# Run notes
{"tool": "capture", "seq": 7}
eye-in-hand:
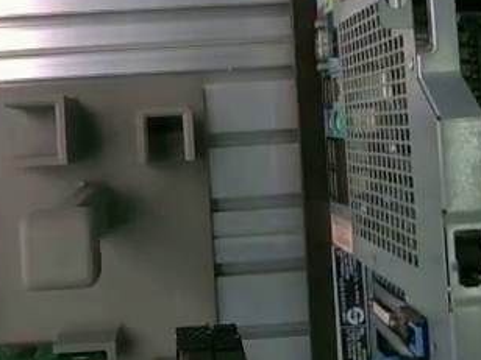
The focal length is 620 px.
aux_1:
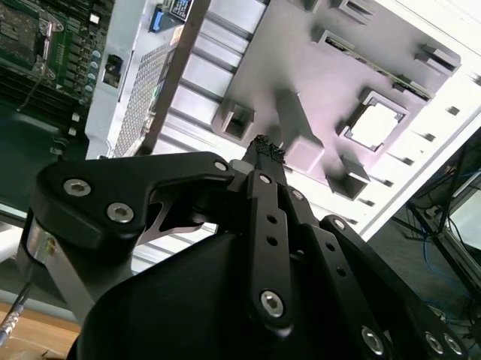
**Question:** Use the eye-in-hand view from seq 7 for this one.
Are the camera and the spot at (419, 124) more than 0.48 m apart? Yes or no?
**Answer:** No

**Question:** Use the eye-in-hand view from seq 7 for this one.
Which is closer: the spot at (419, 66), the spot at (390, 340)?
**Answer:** The spot at (419, 66)

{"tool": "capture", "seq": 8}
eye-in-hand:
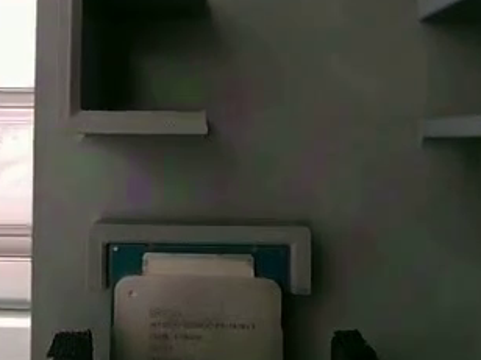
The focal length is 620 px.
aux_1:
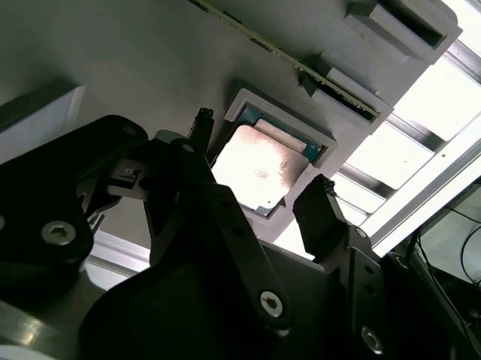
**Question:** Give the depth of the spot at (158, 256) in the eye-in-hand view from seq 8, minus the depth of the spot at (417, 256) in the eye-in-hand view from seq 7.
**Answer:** -0.091 m

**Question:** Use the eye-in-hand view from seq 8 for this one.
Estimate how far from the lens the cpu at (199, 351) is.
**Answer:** 0.161 m

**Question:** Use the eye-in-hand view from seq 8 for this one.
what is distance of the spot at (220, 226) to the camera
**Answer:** 0.164 m

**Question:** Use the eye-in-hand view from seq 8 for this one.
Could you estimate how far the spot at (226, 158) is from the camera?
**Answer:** 0.174 m

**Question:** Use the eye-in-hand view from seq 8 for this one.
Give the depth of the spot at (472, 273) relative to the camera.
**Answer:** 0.183 m

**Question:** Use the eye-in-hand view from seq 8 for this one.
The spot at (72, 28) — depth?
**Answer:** 0.129 m

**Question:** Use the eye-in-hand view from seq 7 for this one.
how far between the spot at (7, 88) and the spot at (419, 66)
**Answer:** 0.240 m

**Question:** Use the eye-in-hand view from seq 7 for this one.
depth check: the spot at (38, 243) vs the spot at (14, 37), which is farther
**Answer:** The spot at (14, 37)

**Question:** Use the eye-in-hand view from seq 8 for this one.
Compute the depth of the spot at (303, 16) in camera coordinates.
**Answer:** 0.173 m

